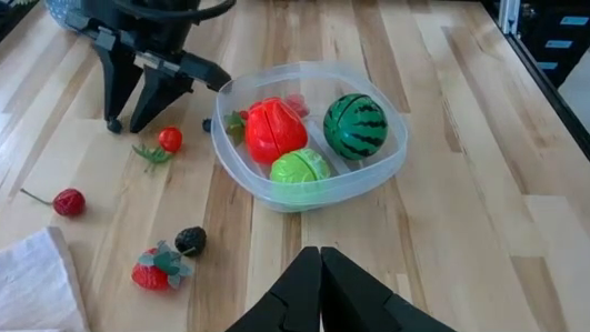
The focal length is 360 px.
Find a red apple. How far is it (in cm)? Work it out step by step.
Pixel: (273, 128)
Edge pixels: (246, 142), (296, 115)
Size in the image = √((296 - 246)² + (142 - 115)²) = 57 px
Actual size ≈ 5.4 cm
Depth = focal length · actual size / size in the image = 360 · 5.4 / 57 = 34.1 cm
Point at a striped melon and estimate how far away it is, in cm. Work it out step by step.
Pixel: (356, 124)
Edge pixels: (331, 103), (378, 149)
Size in the image = √((378 - 331)² + (149 - 103)²) = 66 px
Actual size ≈ 6.1 cm
Depth = focal length · actual size / size in the image = 360 · 6.1 / 66 = 33.3 cm
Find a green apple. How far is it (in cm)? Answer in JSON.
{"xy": [300, 170], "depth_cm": 30.1}
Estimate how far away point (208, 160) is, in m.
0.371
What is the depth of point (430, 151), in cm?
39.1
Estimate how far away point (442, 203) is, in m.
0.347
